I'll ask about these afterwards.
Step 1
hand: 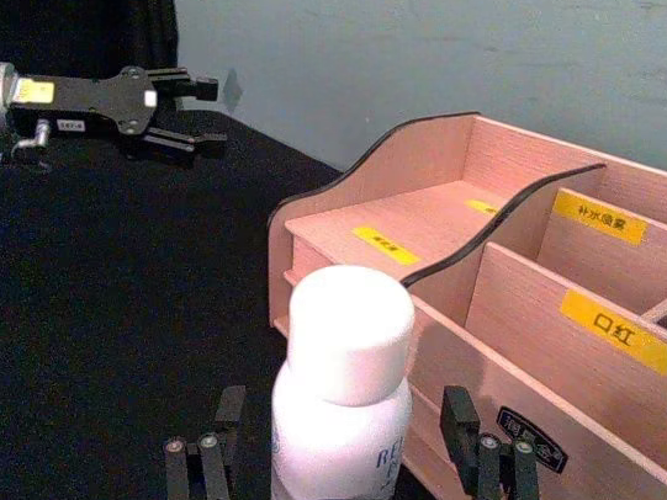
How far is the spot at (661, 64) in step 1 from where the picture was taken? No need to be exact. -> 344 millimetres
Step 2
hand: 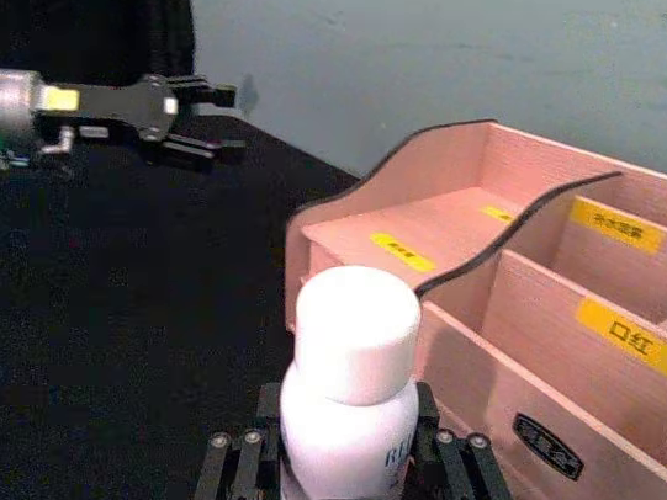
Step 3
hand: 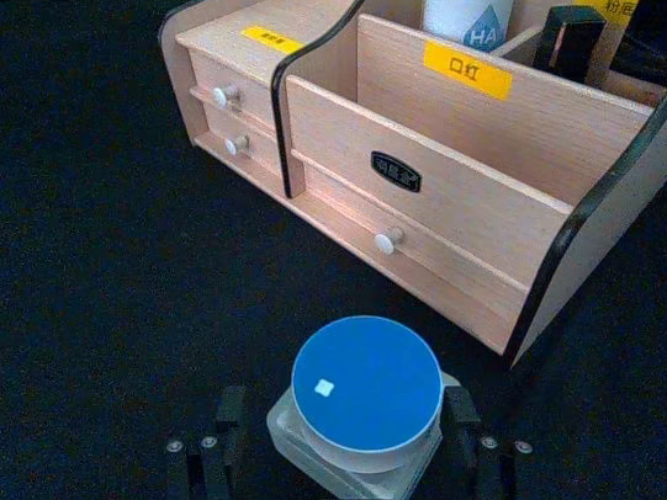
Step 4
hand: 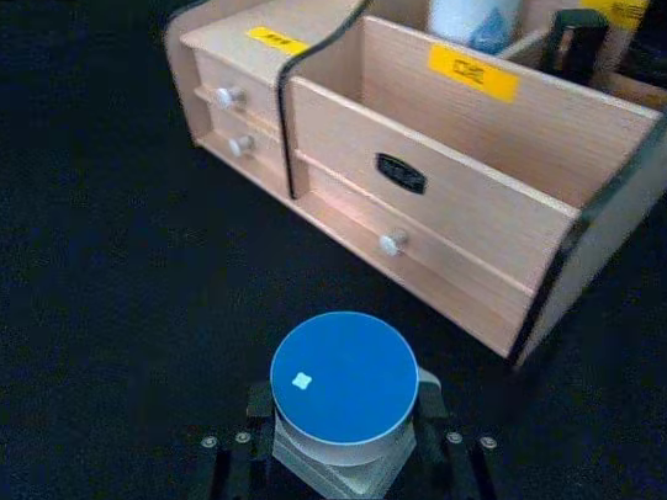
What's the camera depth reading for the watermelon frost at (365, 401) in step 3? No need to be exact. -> 163 millimetres
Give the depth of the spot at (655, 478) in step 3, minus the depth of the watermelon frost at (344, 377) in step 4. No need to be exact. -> 50 millimetres
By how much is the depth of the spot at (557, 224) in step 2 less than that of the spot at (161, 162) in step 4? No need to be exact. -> 75 millimetres
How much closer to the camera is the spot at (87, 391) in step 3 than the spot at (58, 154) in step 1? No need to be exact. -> 401 millimetres
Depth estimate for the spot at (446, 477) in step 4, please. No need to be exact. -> 134 millimetres
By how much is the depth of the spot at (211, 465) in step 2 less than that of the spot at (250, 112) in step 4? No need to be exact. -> 188 millimetres
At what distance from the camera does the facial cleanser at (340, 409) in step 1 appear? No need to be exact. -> 136 millimetres
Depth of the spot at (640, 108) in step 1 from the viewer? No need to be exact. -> 362 millimetres
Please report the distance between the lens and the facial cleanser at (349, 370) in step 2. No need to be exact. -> 118 millimetres
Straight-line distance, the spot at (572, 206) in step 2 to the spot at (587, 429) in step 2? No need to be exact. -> 150 millimetres
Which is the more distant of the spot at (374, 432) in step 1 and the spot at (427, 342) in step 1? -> the spot at (427, 342) in step 1
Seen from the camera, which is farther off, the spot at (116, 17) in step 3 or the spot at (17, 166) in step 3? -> the spot at (116, 17) in step 3
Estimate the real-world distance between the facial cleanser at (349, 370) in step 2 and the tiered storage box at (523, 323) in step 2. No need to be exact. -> 177 millimetres
